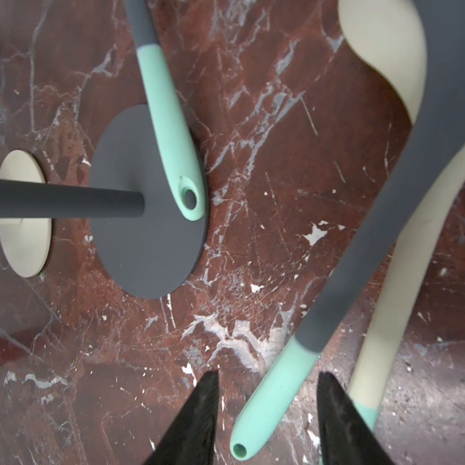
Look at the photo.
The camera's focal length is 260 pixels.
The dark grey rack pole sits 15.2 centimetres from the gripper's fingertips.
